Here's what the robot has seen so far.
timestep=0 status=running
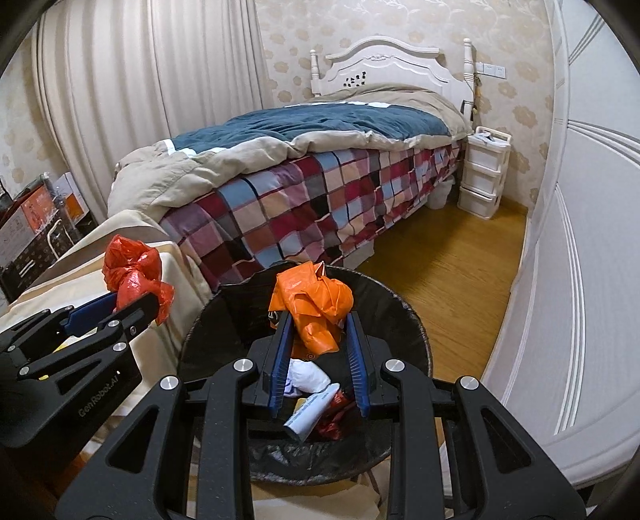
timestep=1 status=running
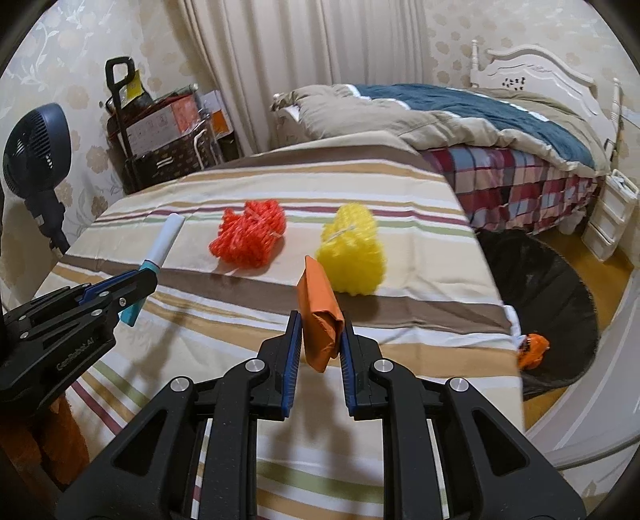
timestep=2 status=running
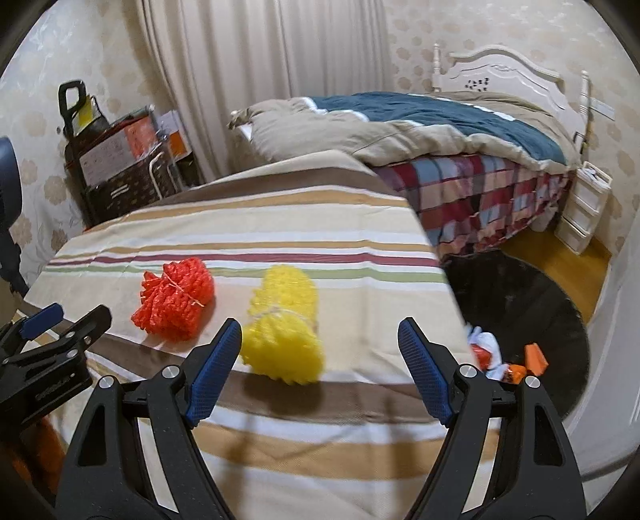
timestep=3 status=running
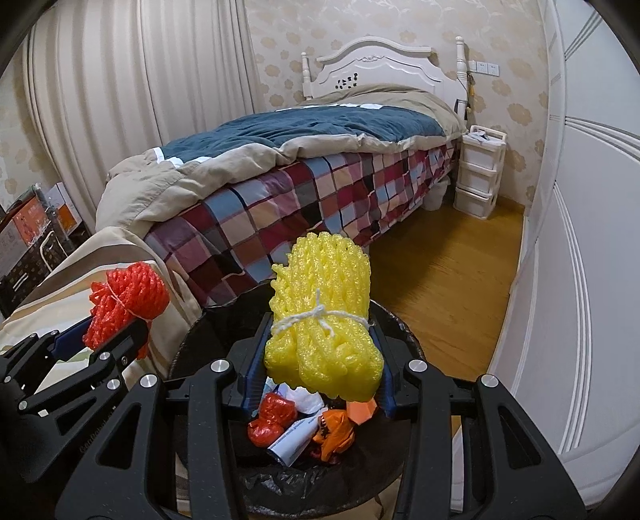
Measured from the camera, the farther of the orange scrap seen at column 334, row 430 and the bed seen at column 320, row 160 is the bed.
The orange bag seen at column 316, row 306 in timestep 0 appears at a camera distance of 0.12 m.
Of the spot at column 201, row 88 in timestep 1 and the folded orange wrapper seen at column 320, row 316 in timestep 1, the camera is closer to the folded orange wrapper seen at column 320, row 316 in timestep 1.
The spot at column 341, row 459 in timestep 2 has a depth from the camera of 0.10 m.
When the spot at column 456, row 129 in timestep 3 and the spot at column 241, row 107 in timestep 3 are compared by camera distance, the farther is the spot at column 241, row 107 in timestep 3.
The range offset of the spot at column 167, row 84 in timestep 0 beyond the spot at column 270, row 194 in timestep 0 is 0.75 m.
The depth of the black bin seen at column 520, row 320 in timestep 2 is 0.29 m.
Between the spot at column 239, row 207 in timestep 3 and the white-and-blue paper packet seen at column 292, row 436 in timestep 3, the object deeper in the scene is the spot at column 239, row 207 in timestep 3.
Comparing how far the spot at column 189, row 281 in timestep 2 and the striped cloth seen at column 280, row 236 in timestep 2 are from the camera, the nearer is the spot at column 189, row 281 in timestep 2.
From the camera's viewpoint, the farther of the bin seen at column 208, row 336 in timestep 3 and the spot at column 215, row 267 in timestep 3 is the spot at column 215, row 267 in timestep 3.
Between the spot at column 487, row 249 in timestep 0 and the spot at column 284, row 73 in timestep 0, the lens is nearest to the spot at column 487, row 249 in timestep 0.
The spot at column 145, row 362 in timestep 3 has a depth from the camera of 0.17 m.
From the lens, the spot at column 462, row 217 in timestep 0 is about 1.42 m away.
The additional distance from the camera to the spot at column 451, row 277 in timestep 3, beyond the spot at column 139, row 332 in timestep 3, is 0.92 m.
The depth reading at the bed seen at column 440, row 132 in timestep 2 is 0.44 m.
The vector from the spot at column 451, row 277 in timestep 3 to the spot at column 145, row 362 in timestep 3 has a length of 1.17 m.
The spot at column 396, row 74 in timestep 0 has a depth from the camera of 1.49 m.
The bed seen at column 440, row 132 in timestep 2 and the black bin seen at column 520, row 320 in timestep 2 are 0.41 m apart.
